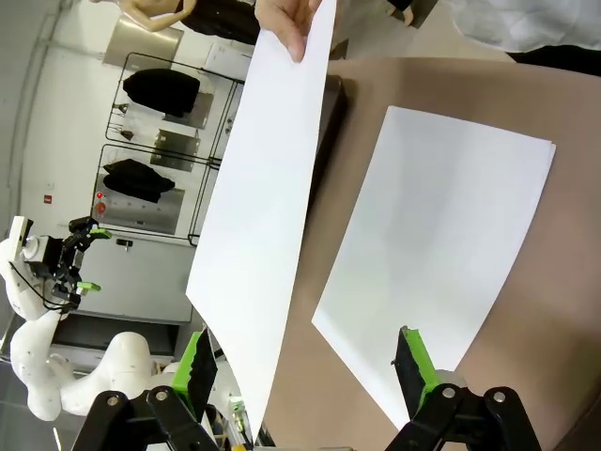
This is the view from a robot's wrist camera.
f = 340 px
Depth of the surface at (54, 388) from the viewer? -> 0.69 metres
Which one is farther, camera-wise: the surface at (105, 266) or the surface at (57, 183)? -> the surface at (105, 266)
What's the spatial distance between the surface at (175, 199) and the surface at (519, 28)? -> 4.24 metres
Is the surface at (519, 28) more distant from the camera than 0.45 metres? -> no
i need the depth for the surface at (175, 199) -> 4.09 metres
